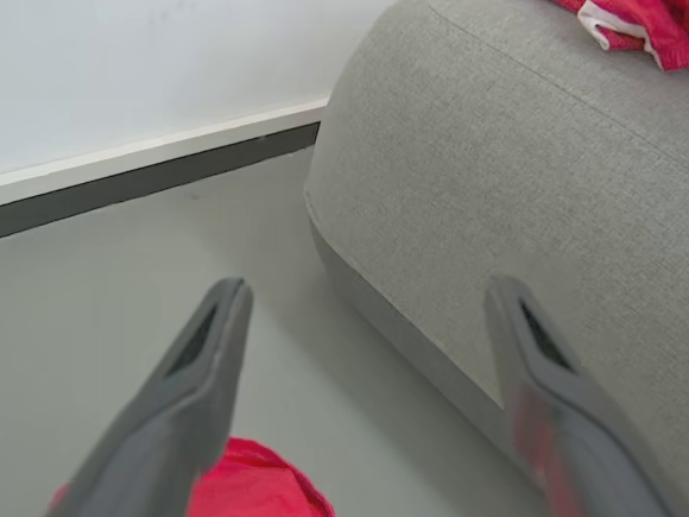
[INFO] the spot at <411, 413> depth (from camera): 549 mm
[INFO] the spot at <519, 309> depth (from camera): 91 mm
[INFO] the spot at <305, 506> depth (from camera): 299 mm
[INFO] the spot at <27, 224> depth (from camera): 578 mm
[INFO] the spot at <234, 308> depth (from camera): 96 mm
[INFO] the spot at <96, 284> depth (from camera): 562 mm
